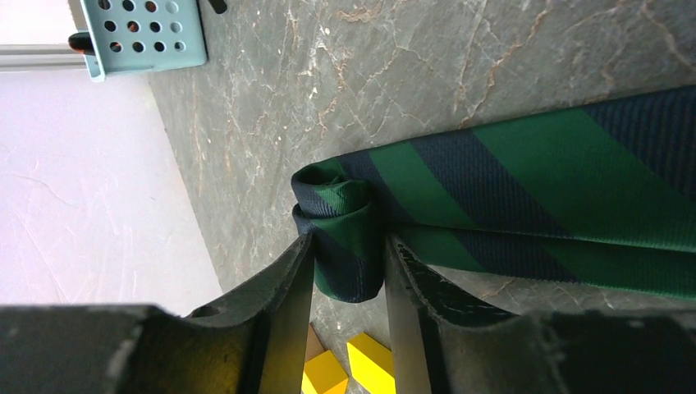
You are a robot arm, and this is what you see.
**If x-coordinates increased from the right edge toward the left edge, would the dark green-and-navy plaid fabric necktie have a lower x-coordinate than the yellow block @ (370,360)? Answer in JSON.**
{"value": "yes"}

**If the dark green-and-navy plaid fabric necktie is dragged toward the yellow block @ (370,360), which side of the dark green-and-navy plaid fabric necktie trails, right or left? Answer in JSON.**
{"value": "right"}

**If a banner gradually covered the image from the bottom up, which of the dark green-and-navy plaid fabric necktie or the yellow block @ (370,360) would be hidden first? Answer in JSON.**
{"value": "the yellow block"}

